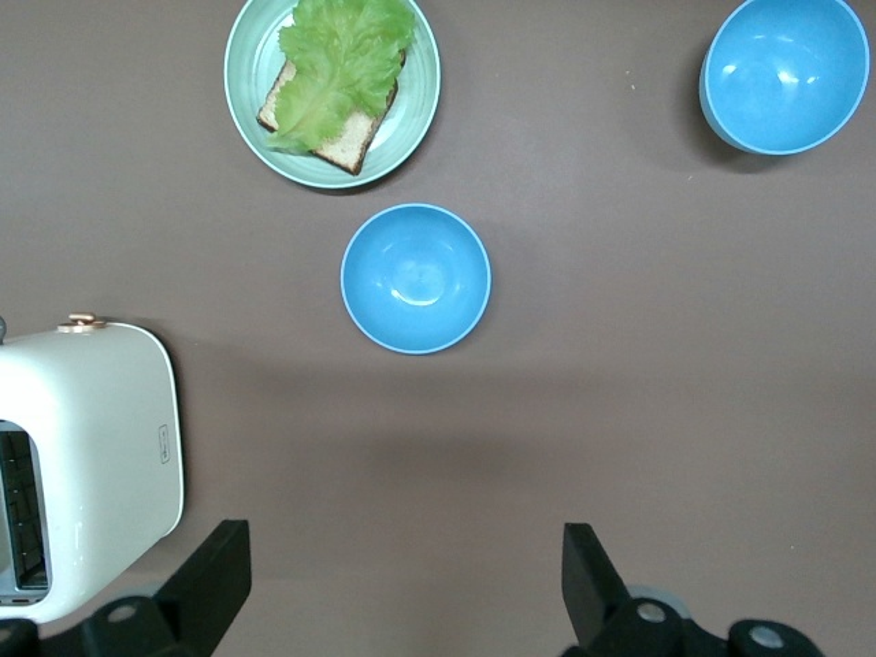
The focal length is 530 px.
Operator: Is the gripper to the left of the white toaster seen at (89, 418) in the image?
Robot: no
Operator: In the approach direction, what's the distance between the fingertips and the white toaster seen at (89, 418)?
Robot: around 0.252 m
Operator: you need to point at the blue bowl seen at (415, 267) - up or down in your camera picture?
Robot: up
Operator: How far past the fingertips, in the pointing direction, is the blue bowl seen at (415, 267)?
Robot: around 0.361 m
